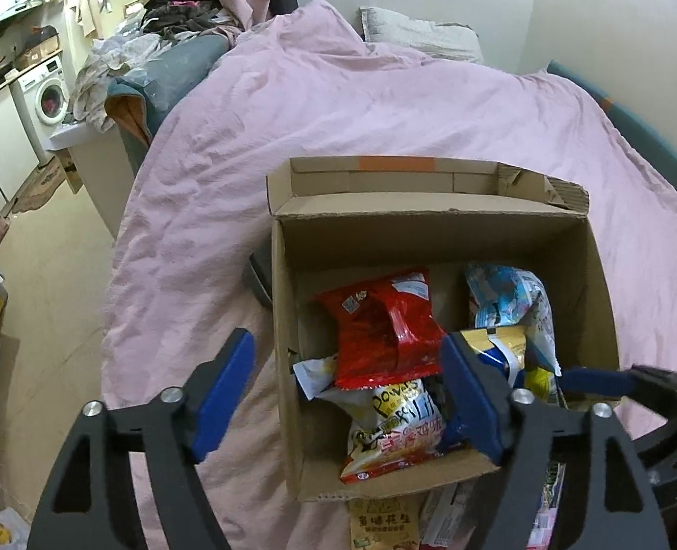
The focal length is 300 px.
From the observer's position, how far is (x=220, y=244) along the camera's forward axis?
33.2 centimetres

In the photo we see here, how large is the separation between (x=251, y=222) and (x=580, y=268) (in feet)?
1.209

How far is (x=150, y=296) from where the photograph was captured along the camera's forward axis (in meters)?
0.285

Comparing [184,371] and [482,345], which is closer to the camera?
[482,345]

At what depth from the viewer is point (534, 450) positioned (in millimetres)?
52

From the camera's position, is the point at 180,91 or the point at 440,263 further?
the point at 180,91

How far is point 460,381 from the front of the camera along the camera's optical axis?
0.299 feet

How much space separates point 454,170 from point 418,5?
1.388 m

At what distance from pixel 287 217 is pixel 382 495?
184 millimetres

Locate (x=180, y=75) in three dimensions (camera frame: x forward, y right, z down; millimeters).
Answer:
(342, -246, -300)

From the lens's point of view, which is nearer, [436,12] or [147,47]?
[147,47]

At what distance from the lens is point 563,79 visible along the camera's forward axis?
747mm

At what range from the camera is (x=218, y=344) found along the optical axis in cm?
27.7

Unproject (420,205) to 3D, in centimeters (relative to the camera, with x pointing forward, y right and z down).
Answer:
(20.3, 5.8, -4.8)

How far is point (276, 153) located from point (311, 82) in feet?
1.109

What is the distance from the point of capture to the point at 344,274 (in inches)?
11.25

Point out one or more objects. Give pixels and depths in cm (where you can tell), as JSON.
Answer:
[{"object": "washing machine", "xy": [47, 98]}, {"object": "open cardboard box", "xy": [286, 313]}, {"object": "red bag", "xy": [385, 329], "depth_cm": 22.2}, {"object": "pink cover", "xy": [295, 103], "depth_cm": 52.7}]

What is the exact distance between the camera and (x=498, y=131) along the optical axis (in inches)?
22.25
